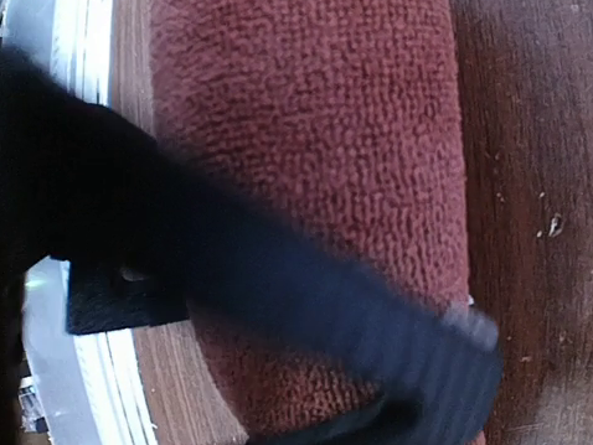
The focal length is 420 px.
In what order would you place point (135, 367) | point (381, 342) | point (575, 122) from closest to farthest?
point (381, 342), point (575, 122), point (135, 367)

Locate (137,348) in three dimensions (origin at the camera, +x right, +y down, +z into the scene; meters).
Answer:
(-0.096, 0.075, 0.232)

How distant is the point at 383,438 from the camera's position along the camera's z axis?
0.145ft

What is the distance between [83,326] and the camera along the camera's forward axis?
0.106 m

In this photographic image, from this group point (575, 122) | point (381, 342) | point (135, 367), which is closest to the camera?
point (381, 342)

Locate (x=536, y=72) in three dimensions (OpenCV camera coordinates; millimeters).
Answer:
(50, -32, 75)

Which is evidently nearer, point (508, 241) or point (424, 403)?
point (424, 403)

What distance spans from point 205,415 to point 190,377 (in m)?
0.021

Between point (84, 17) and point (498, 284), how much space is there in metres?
0.295

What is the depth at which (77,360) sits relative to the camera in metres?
0.337

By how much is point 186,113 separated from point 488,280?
73mm

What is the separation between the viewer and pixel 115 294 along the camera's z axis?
10.8cm

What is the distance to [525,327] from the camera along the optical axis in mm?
83

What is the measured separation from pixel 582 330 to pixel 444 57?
0.065 m

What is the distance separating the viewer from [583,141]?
0.070m

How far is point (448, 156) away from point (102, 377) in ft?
1.046

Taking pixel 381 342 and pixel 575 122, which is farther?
pixel 575 122

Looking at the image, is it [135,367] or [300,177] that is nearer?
[300,177]

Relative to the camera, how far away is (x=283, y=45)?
54 mm

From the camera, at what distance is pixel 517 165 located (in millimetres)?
81

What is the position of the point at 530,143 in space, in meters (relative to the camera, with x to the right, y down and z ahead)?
(0.049, -0.017, 0.078)

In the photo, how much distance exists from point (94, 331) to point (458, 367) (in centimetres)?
9.9

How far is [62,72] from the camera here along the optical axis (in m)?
0.283
